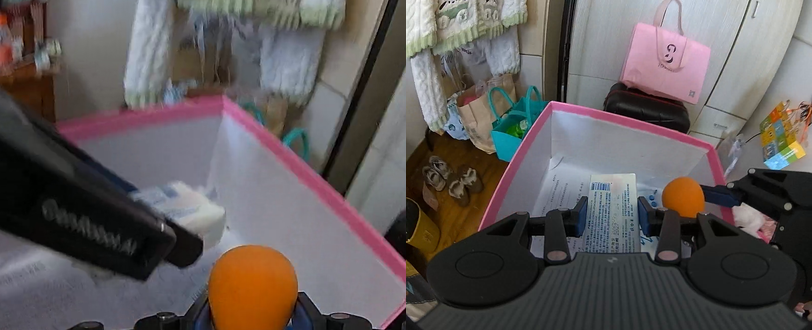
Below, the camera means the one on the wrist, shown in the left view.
[request] Can you tell how far the point at (111, 299) is from the camera? (Unit: cm) Answer in JSON.
[reply] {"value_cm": 23.9}
[request] Can you tell how far the point at (9, 6) is from the camera? (Unit: cm) Answer in JSON.
[reply] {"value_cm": 95.2}
[request] Can you tell how far the orange sponge @ (251, 304) is from the camera? (Unit: cm) Answer in JSON.
[reply] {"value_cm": 11.6}
[request] Can you tell how far the point at (254, 109) is from the camera? (Unit: cm) Answer in JSON.
[reply] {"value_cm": 99.5}
[request] Can you tell how far the point at (186, 201) is from the camera? (Unit: cm) Answer in JSON.
[reply] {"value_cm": 18.5}
[request] Can you tell how far the point at (300, 197) is from the camera? (Unit: cm) Answer in JSON.
[reply] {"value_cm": 22.6}
[request] Estimate the true distance between the orange sponge @ (251, 304) and the point at (111, 299). (Unit: cm) Answer in JSON.
[reply] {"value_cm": 15.7}
[request] what is distance between the point at (300, 197) and the point at (213, 108)
(Unit: cm) Answer in JSON.
[reply] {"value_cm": 9.8}
